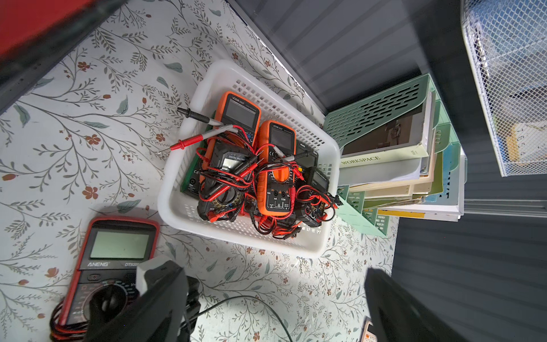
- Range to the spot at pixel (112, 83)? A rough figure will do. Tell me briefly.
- 31 cm or so.
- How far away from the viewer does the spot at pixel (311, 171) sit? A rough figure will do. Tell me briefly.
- Depth: 42 cm.
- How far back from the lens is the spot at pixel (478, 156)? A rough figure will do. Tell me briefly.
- I'd estimate 58 cm.
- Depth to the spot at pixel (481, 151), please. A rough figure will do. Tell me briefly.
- Around 56 cm.
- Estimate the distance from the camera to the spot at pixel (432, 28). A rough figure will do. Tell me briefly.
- That's 38 cm.
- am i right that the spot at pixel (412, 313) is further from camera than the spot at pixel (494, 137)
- No
